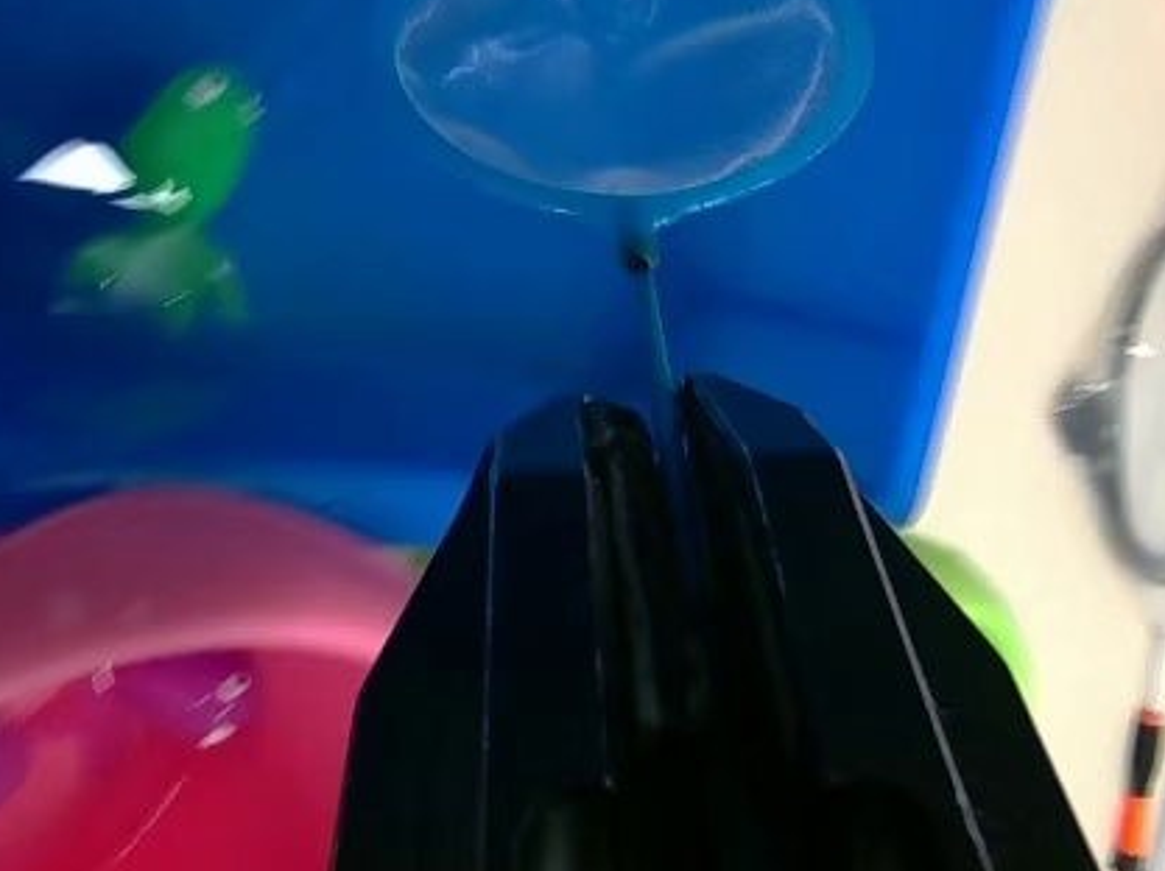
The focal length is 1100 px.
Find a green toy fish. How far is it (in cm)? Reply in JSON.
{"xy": [185, 152], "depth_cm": 15.7}
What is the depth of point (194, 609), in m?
0.10
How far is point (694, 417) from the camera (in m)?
0.08
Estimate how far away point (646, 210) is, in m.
0.16
